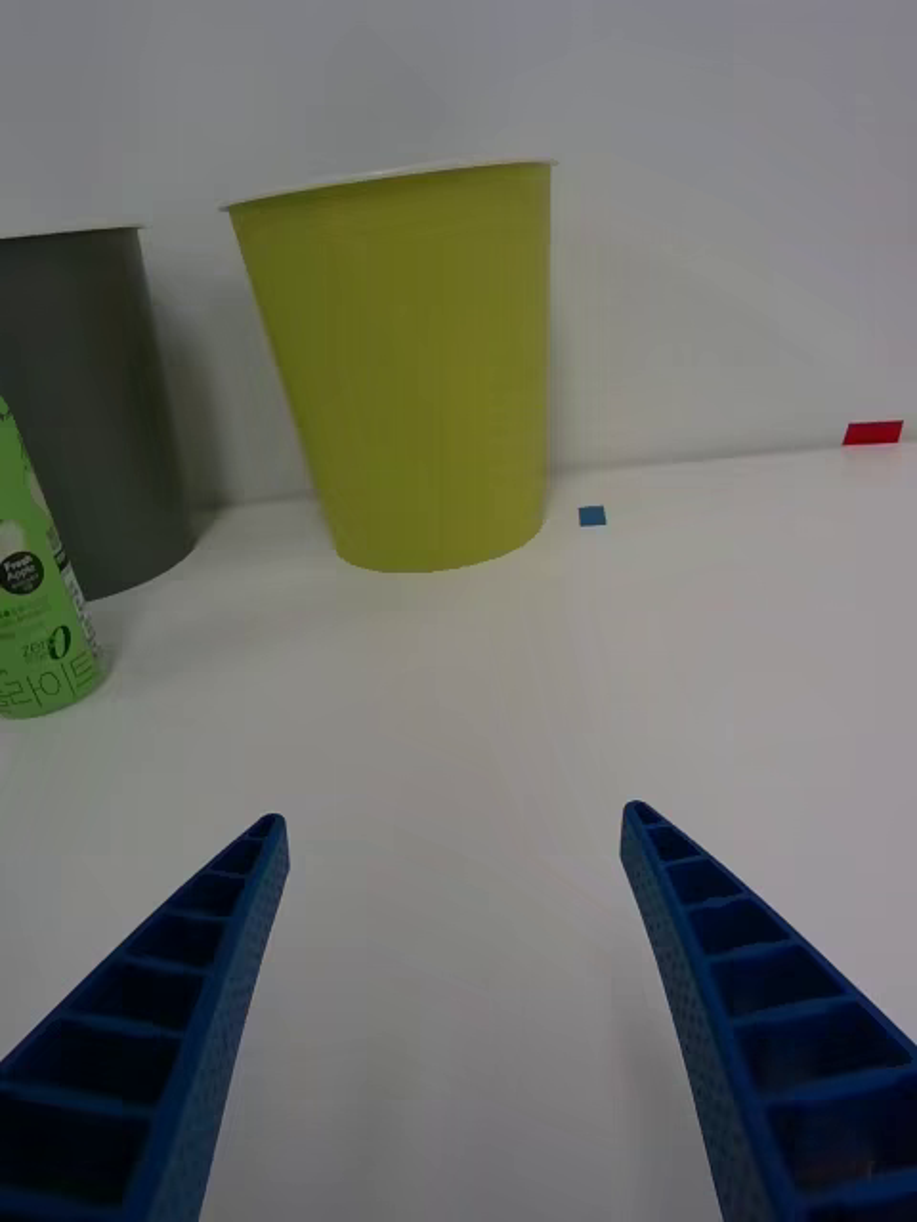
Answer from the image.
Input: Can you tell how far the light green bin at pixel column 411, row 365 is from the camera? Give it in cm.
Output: I'd say 42cm.
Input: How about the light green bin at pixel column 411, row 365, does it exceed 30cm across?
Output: No.
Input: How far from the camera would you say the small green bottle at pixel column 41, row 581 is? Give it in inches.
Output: It's about 15in away.
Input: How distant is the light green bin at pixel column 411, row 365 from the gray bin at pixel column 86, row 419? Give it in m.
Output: 0.22m or so.
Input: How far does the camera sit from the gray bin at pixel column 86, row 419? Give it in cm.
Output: The camera is 47cm from the gray bin at pixel column 86, row 419.
